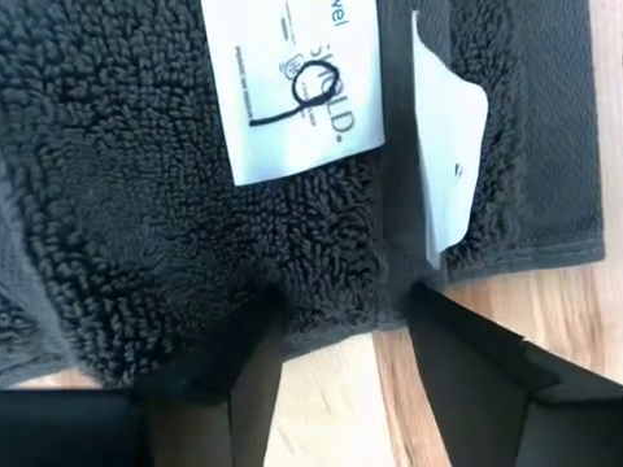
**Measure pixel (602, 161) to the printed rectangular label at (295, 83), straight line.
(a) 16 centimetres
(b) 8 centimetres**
(b)

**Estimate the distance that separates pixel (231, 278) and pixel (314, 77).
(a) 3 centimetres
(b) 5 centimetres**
(b)

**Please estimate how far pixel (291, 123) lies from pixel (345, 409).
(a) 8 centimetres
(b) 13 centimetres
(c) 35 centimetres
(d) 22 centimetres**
(a)

